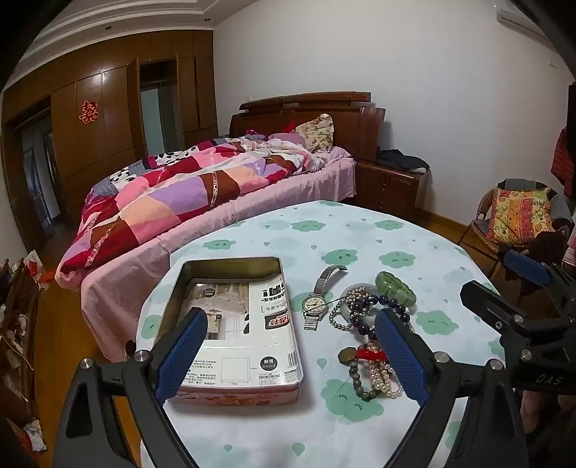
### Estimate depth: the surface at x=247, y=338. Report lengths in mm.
about 245 millimeters

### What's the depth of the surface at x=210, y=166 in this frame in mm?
about 1121 millimeters

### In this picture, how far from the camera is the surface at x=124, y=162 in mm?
about 2181 millimeters

